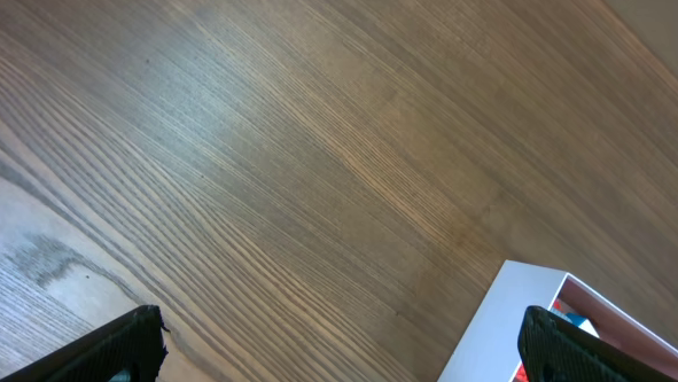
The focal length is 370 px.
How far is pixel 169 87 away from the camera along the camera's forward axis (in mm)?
367

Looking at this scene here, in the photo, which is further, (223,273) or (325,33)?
(325,33)

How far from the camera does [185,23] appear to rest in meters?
0.37

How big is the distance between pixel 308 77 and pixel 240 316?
25.2cm

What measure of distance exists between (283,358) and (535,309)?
0.33 m

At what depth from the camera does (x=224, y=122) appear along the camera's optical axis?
1.229 ft

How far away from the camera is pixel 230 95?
1.237 feet

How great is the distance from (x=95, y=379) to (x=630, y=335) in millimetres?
478

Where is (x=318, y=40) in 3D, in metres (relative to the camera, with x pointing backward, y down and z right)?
(-0.398, -0.160, -0.022)

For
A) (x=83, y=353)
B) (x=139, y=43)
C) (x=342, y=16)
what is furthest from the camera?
(x=342, y=16)

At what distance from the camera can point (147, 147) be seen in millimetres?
360

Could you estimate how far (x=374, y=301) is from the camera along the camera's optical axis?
0.39 metres

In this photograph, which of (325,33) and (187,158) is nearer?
(187,158)

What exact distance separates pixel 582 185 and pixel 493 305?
190 mm

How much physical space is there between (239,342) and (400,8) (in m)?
0.40

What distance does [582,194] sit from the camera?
17.44 inches

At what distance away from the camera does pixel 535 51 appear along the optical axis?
44.4cm

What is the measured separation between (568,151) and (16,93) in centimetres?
58.4

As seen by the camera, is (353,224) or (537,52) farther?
(537,52)

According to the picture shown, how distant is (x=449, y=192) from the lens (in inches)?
16.23

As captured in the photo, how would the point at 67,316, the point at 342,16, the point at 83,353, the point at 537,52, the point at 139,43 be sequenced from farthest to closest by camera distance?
the point at 537,52
the point at 342,16
the point at 139,43
the point at 67,316
the point at 83,353

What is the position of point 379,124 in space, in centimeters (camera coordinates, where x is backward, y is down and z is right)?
(-40.3, -7.2, 4.3)

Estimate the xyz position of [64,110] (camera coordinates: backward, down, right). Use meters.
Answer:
(-0.349, -0.075, -0.257)
